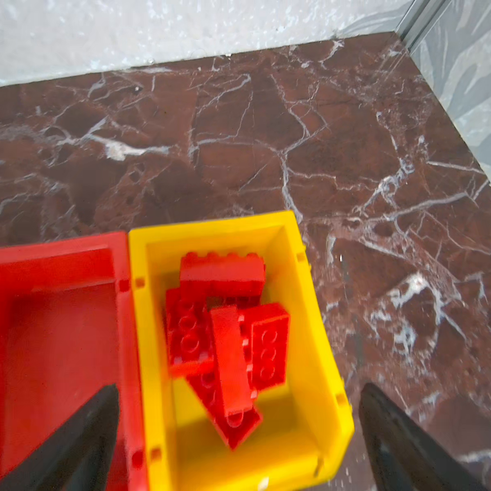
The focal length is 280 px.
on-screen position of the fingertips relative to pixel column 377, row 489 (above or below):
above
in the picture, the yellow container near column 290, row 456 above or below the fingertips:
below
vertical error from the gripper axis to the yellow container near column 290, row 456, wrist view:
13 centimeters down
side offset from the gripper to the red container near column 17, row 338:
17 centimeters left
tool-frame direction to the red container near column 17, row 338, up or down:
down
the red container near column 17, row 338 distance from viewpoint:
22 centimeters
